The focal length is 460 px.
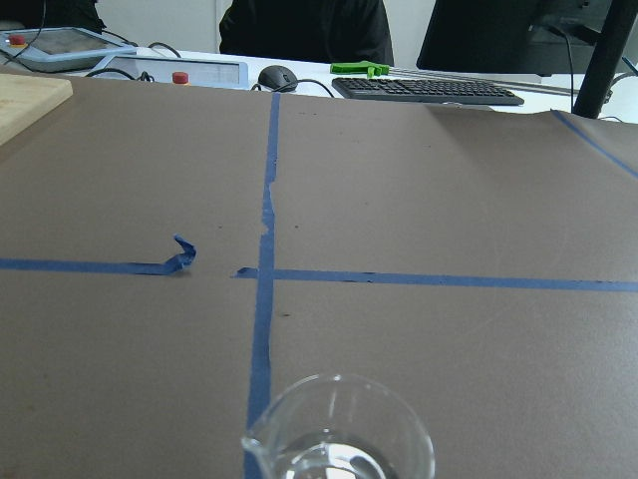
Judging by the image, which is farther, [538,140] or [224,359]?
[538,140]

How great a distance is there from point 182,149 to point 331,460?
1.093 feet

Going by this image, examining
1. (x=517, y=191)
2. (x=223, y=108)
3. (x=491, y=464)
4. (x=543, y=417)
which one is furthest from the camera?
(x=223, y=108)

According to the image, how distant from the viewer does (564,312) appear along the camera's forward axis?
0.289 metres

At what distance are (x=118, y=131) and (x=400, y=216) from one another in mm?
292

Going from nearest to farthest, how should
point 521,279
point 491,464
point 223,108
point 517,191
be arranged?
point 491,464 → point 521,279 → point 517,191 → point 223,108

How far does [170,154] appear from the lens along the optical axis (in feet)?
1.399

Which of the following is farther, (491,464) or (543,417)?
(543,417)

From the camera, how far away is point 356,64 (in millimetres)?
1204

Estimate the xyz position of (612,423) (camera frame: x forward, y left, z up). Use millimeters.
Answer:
(221, -141, -89)

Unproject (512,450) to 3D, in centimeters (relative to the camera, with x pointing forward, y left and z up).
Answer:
(20.3, -8.5, -9.4)

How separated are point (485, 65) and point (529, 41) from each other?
8.1 cm

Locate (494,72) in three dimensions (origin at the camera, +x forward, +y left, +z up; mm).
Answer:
(727, -276, 261)

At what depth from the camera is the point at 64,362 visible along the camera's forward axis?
0.711 ft

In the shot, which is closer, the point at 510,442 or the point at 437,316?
the point at 510,442

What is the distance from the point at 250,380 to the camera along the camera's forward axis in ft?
0.722

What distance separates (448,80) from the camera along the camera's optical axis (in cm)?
120.2

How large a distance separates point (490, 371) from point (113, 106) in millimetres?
472

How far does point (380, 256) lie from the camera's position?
12.61 inches

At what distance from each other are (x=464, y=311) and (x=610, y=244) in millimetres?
175

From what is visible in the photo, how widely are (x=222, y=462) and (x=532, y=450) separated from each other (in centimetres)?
13.5

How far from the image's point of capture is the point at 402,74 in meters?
1.225

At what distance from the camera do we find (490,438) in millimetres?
207
